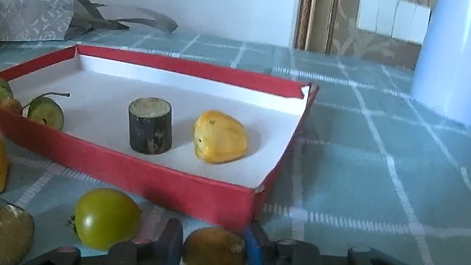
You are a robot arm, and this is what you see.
**Can you see a yellow fruit?**
Yes.

**Where in the image do you see a dark cylinder chunk, and how far from the camera (in mm)?**
x=149, y=125, 251 mm

**Point to a red box, then give the depth in mm.**
x=115, y=165, 209 mm

**Point to a small brown-yellow round fruit, then give the depth in mm.**
x=212, y=256, 127 mm

